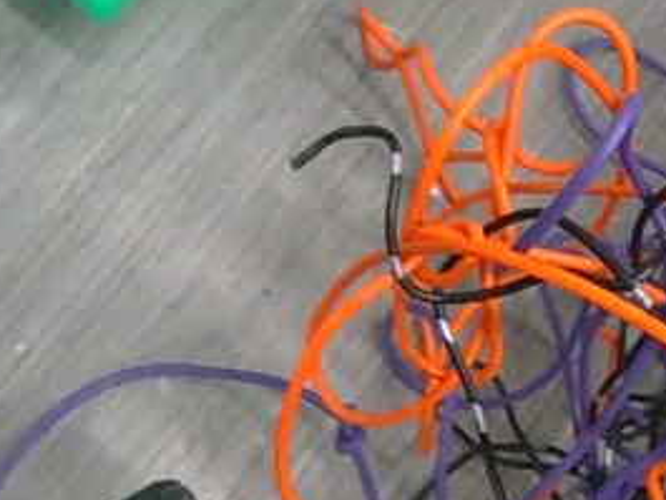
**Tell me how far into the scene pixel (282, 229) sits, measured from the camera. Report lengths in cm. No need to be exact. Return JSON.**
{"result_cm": 20}

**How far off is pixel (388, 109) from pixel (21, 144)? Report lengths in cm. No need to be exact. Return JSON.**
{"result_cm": 6}

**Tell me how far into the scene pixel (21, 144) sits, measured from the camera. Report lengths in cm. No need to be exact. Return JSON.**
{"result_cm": 19}

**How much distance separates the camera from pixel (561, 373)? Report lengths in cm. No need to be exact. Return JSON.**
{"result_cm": 20}

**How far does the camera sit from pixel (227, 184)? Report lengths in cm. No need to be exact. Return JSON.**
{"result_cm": 20}

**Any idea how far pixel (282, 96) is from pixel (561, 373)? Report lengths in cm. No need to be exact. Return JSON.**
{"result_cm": 7}

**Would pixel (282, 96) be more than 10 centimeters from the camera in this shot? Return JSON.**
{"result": true}

